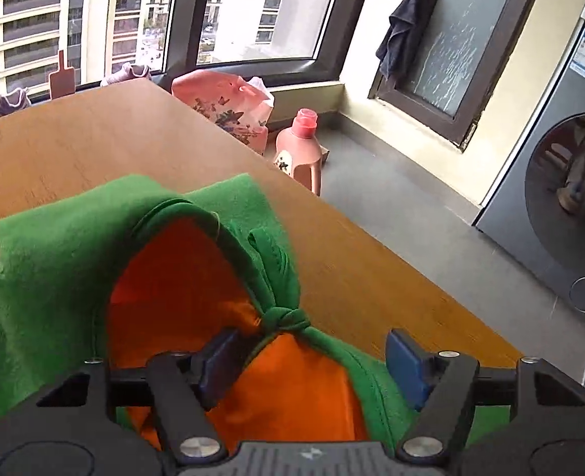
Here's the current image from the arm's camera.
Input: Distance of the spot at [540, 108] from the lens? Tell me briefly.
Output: 95.4cm.
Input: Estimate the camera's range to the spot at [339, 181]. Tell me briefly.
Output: Somewhere near 131.7cm.
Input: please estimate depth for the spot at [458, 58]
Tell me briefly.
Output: The camera is 116.9cm from the spot at [458, 58].
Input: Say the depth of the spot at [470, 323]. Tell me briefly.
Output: Looks like 21.6cm.
